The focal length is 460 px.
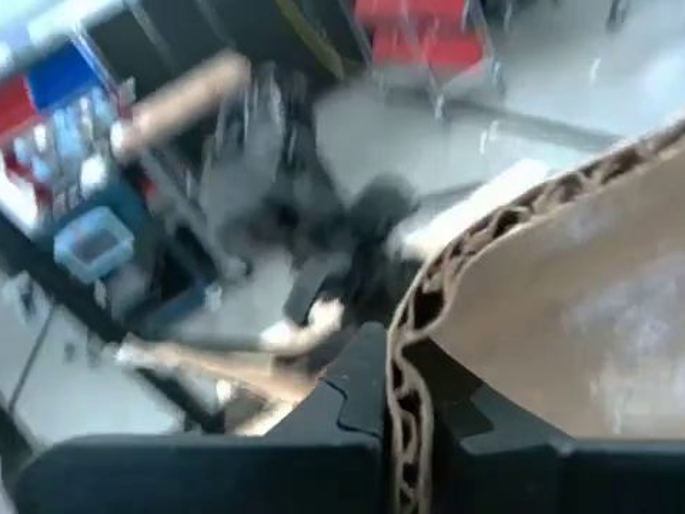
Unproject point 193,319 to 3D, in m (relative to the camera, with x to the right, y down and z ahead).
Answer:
(-0.858, 0.358, 2.650)

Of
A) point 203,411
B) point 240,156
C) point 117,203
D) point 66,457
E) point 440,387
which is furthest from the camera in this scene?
point 117,203

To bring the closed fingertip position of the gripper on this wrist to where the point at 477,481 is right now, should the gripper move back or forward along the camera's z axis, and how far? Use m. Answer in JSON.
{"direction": "back", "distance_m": 0.056}

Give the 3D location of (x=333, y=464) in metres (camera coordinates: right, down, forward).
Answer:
(-0.001, 0.016, 0.035)

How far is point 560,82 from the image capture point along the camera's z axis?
2.85 m

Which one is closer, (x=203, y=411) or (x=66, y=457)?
(x=66, y=457)

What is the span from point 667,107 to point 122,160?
8.731ft

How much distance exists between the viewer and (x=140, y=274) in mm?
2665

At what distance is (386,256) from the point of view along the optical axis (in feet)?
1.37

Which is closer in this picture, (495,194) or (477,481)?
(477,481)

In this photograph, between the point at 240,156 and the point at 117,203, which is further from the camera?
the point at 117,203

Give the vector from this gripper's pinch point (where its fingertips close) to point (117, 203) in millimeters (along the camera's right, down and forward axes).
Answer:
(-1140, -287, 2203)

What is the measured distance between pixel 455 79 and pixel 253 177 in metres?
3.19

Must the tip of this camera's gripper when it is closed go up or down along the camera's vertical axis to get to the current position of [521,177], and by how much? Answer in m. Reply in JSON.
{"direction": "up", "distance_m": 0.180}

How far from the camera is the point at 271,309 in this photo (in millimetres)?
2368

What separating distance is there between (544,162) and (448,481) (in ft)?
8.18

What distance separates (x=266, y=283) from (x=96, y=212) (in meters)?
0.93

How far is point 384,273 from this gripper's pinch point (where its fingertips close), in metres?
0.30

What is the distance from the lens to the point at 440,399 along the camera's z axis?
6.8 cm

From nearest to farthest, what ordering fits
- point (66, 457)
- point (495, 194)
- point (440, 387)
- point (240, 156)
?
point (66, 457) → point (440, 387) → point (240, 156) → point (495, 194)

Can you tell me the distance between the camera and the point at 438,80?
10.600 feet

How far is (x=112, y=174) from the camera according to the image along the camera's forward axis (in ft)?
7.42

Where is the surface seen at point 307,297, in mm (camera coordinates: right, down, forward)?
(-27, 31, 355)

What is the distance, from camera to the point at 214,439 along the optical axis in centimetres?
3.5

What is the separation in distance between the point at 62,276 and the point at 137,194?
1.95m

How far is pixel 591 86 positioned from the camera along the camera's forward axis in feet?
8.68

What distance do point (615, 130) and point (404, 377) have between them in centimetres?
259.9
